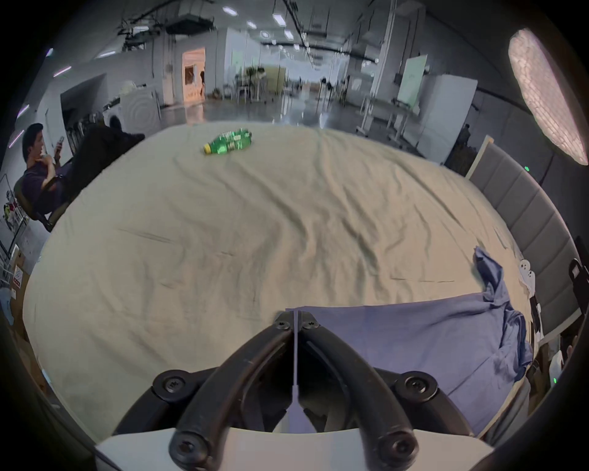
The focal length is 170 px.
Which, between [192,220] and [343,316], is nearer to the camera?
[343,316]

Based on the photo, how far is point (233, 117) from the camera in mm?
2747

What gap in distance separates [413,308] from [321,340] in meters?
0.22

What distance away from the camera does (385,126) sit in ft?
12.20

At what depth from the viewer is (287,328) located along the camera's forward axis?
85 millimetres

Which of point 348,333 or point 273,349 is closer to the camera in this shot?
point 273,349

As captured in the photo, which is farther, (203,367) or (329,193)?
(329,193)

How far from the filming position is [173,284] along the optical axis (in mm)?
194

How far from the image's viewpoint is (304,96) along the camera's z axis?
496.1cm

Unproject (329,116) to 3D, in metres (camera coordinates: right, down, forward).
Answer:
(0.801, -2.757, 3.381)

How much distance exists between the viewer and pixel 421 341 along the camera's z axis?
17.1cm

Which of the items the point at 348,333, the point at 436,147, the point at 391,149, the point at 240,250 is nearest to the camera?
the point at 348,333

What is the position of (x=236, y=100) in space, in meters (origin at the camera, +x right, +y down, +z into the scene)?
(-1.771, -4.138, 4.076)

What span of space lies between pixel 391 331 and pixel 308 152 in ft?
1.67

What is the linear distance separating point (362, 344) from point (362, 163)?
20.18 inches

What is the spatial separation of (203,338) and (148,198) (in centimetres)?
33.3

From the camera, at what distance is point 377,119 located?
4134 millimetres

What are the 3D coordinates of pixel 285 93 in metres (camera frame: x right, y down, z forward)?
(-0.333, -5.027, 4.800)

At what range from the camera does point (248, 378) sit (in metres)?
0.05

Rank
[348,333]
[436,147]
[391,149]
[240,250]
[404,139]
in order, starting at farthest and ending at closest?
[404,139] > [436,147] > [391,149] > [240,250] > [348,333]

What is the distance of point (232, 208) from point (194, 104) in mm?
6542

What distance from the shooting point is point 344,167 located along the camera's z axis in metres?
0.46

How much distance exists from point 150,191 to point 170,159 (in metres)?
0.18
